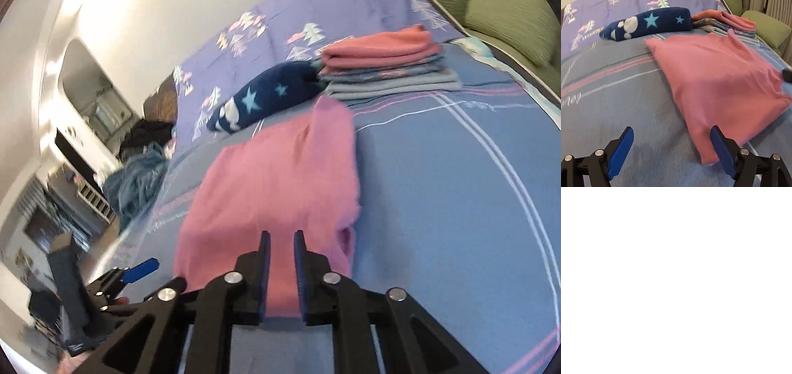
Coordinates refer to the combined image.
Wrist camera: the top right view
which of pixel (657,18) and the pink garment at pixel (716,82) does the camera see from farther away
Pixel (657,18).
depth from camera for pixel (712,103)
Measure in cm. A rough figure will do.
About 13 centimeters.
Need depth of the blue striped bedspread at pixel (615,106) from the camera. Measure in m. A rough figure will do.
About 0.16 meters.
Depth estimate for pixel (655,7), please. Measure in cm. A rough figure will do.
About 71 centimeters.
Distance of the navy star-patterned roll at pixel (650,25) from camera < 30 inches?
Yes.
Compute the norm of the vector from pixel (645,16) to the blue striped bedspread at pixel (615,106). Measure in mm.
About 342 millimeters.
